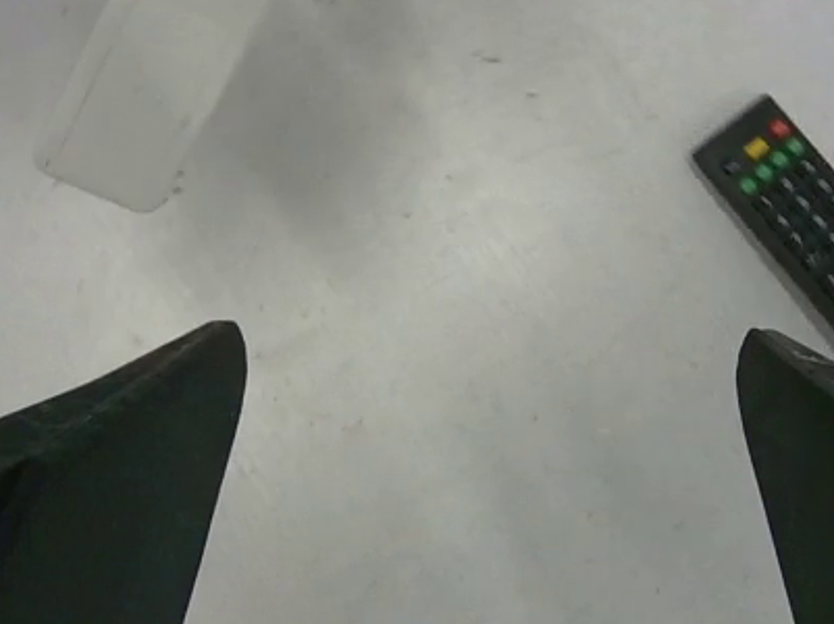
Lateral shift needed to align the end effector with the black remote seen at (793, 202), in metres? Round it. Something like 0.13 metres to the right.
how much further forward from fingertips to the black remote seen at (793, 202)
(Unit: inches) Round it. That'd be 7 inches.
